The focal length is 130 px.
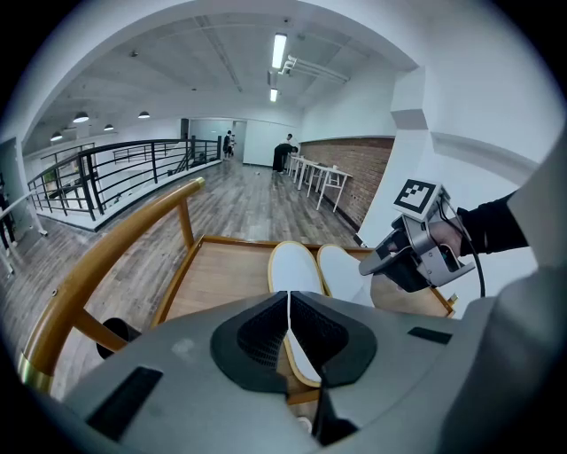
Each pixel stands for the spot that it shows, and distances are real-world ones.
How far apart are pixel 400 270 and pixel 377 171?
198.7 cm

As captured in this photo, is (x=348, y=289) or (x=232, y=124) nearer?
(x=348, y=289)

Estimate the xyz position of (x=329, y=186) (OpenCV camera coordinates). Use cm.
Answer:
(98.8, -93.2, 296.7)

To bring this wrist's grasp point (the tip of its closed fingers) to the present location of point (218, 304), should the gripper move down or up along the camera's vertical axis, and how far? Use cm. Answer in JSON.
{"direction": "down", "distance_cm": 6.9}

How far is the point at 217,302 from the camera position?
18.3 centimetres

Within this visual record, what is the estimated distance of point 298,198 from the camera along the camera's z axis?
2828 millimetres

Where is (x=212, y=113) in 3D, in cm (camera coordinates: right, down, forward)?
(-284.3, -436.3, 383.6)

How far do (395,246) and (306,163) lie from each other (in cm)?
323.9

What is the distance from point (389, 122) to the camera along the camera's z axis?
46.52 inches

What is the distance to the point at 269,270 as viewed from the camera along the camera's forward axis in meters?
0.253

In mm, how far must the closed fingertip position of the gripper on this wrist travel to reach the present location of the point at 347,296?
171

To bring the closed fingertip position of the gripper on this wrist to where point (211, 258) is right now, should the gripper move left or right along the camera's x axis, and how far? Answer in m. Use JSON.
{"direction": "left", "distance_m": 0.166}

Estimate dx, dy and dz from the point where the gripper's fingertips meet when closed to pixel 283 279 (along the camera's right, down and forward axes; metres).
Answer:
(-0.014, 0.046, 0.133)

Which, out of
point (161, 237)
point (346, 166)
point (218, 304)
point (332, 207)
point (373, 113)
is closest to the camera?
point (218, 304)

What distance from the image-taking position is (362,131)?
1.674m

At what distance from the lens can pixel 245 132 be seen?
454.6cm

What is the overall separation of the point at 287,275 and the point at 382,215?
1.512 m

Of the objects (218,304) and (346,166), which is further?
(346,166)

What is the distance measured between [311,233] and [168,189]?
2888 millimetres

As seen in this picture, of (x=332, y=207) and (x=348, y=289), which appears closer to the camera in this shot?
(x=348, y=289)

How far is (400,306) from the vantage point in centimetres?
21.3

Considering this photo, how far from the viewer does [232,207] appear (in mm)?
1970

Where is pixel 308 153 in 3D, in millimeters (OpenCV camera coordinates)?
(787, -2584, 4381)

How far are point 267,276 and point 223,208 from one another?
6.195ft

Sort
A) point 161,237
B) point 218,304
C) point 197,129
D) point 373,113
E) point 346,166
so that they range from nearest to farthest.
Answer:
point 218,304 → point 161,237 → point 373,113 → point 346,166 → point 197,129

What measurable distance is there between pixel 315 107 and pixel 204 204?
14.773 feet

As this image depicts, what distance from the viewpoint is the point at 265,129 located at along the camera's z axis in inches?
181.40
